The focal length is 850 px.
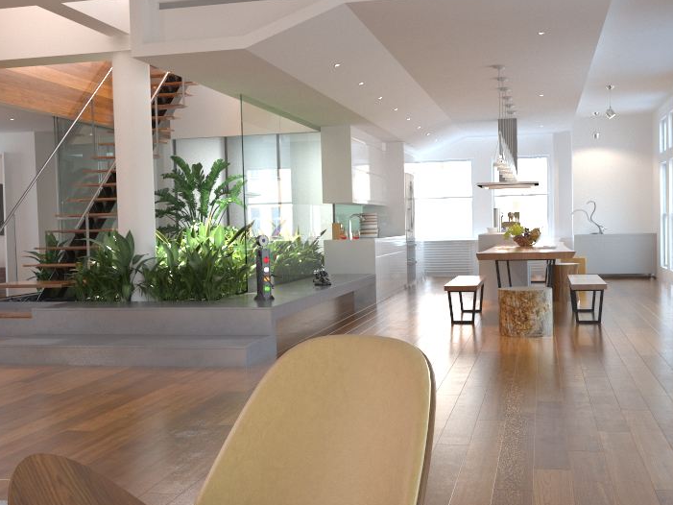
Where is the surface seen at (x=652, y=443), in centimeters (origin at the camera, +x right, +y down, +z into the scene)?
(139, 84, 372)

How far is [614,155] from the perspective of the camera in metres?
14.4

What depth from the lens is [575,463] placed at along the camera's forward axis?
345 centimetres

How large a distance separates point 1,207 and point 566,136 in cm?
940

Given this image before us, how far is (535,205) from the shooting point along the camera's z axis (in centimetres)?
1540

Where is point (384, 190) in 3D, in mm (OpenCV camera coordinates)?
(739, -951, 13101)

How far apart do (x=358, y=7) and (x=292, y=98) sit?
8.34ft

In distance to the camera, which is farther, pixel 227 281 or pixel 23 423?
pixel 227 281

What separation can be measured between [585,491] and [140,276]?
17.3ft

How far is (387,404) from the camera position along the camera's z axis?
5.99 ft

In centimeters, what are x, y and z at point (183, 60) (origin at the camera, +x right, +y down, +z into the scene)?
(-115, -145, 647)

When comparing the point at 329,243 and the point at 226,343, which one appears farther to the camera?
the point at 329,243

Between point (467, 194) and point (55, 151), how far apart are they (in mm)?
8585

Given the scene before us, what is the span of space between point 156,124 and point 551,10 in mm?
4957

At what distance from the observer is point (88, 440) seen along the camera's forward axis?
13.3ft

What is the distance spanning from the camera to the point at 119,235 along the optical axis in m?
7.37

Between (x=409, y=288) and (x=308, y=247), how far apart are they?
3.15m

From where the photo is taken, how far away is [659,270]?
13.7 meters

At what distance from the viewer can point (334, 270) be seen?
10967mm

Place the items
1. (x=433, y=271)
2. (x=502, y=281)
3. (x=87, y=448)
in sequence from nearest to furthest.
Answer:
(x=87, y=448)
(x=502, y=281)
(x=433, y=271)

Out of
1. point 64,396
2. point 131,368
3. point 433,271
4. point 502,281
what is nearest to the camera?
point 64,396

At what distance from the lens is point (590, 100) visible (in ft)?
40.5

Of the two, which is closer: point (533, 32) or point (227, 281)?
point (533, 32)
